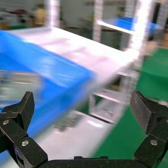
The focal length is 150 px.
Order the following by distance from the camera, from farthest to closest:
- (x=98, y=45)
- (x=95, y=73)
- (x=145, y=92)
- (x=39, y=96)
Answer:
(x=145, y=92), (x=98, y=45), (x=95, y=73), (x=39, y=96)

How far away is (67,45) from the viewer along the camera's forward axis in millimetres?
659

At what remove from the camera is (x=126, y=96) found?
694mm

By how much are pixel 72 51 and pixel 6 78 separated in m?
0.327

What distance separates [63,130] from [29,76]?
1.553 ft

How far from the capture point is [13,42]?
439 mm

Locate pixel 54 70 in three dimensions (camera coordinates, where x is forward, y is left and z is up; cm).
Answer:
(37.7, 7.4, 3.4)

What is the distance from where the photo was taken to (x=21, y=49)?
0.424m

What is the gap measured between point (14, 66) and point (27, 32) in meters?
0.406

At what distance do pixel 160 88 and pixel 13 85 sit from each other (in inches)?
45.46

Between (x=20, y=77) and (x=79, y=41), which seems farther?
(x=79, y=41)

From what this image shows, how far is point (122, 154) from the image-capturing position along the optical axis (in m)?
0.536

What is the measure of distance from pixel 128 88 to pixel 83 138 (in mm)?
312

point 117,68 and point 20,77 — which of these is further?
point 117,68

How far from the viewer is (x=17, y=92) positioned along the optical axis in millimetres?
315

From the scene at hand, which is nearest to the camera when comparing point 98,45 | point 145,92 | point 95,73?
point 95,73

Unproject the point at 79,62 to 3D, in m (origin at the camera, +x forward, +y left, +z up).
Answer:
(0.532, 0.015, 0.076)

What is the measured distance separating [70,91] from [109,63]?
11.58 inches

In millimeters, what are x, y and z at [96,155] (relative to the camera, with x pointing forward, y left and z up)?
(519, -42, -245)

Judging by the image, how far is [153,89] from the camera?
1.239 meters

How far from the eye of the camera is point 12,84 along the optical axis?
33.1 cm

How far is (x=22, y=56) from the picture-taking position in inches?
16.94
